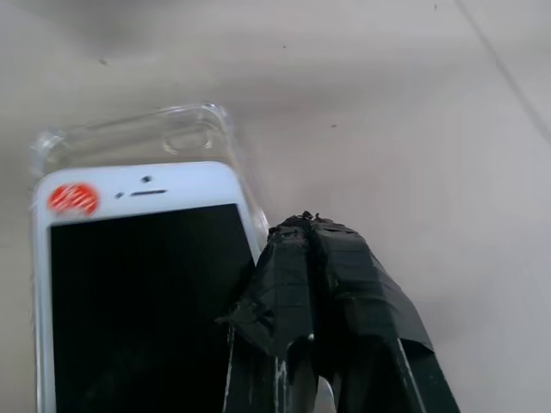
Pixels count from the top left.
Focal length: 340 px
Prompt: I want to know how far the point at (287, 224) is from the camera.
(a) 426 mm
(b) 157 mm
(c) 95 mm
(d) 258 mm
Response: (c) 95 mm

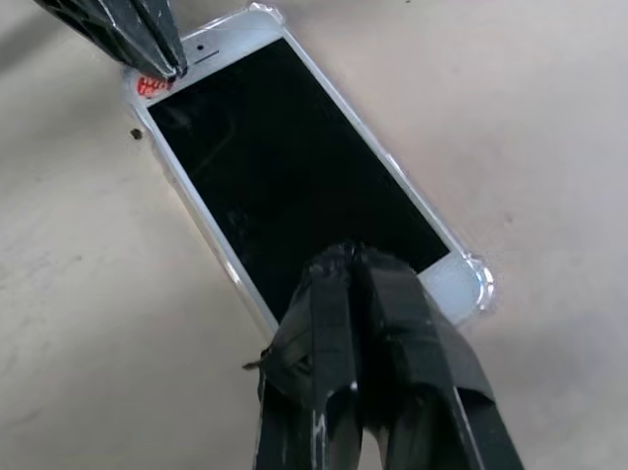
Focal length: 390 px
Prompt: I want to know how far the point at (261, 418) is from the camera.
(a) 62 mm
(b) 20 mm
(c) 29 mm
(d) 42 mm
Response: (a) 62 mm

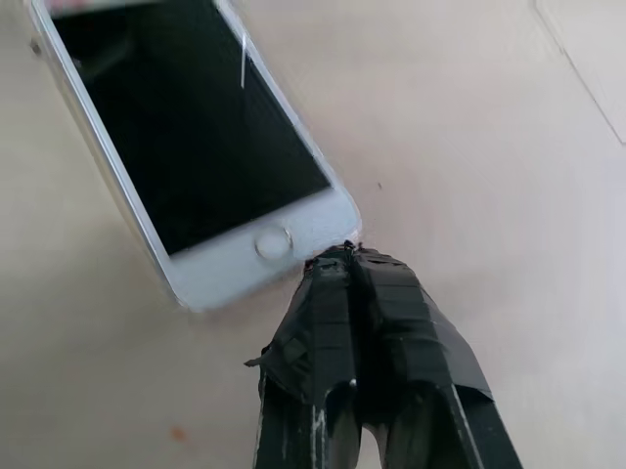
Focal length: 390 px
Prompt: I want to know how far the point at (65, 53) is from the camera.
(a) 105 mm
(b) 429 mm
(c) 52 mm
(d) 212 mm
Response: (a) 105 mm

